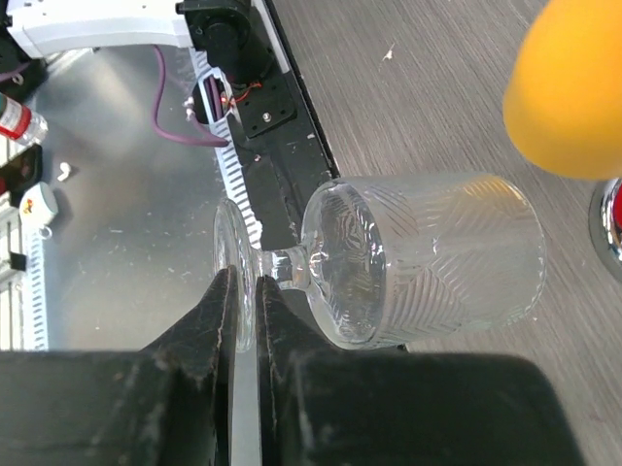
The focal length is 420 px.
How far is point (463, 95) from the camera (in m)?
0.42
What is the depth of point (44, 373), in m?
0.03
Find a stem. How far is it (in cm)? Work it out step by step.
Pixel: (283, 264)
Opposite edges: (282, 249), (286, 288)
Size in pixels = sqrt((286 - 282)^2 + (288 - 249)^2) = 39 px
Actual size: about 1.4 cm
Distance from the camera = focal length * actual size / size in pixels = 420 * 1.4 / 39 = 15.1 cm
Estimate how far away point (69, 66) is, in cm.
77.1
